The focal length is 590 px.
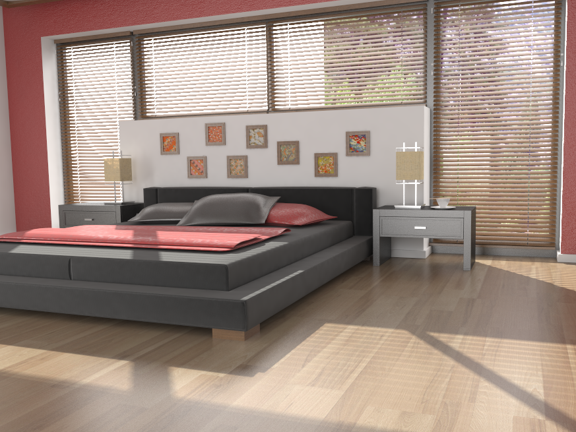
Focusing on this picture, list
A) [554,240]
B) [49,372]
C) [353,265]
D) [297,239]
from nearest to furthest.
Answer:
[49,372] → [297,239] → [353,265] → [554,240]

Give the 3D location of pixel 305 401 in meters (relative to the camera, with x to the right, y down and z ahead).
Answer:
(0.06, 0.60, 1.90)

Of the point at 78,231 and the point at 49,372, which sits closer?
the point at 49,372

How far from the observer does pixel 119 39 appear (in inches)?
232

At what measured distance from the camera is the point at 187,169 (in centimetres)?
540

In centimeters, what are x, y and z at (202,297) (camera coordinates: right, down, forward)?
(-38, 36, 260)

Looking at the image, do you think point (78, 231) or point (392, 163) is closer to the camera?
point (78, 231)

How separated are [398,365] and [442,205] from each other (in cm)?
223

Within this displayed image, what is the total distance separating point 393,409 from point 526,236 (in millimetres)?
3208

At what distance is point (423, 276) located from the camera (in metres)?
3.93

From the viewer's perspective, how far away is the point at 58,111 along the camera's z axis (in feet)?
20.6

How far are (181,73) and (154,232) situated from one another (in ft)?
8.31

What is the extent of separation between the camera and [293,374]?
214cm

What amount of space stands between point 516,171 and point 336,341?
277 centimetres

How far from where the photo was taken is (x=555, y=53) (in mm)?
4396

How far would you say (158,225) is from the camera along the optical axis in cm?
455

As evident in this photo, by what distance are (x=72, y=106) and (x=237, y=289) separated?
4263mm

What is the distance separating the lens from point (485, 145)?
467 centimetres

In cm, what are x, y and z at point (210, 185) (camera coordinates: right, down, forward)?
(-70, -28, 532)

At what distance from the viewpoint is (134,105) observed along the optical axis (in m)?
5.92

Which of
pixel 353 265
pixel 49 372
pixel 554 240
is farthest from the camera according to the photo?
pixel 554 240

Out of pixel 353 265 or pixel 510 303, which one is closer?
pixel 510 303

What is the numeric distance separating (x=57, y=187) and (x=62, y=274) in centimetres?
350
